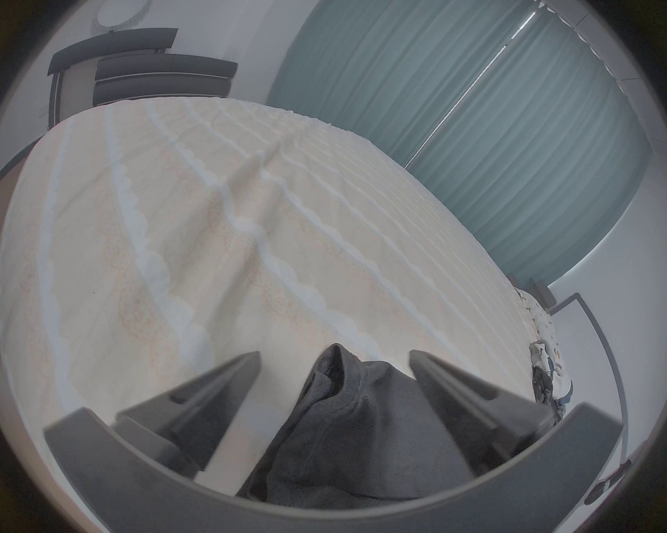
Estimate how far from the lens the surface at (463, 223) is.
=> 1.252 meters
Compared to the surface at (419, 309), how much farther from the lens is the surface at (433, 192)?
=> 1.078 meters
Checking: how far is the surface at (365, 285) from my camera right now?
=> 0.165 meters
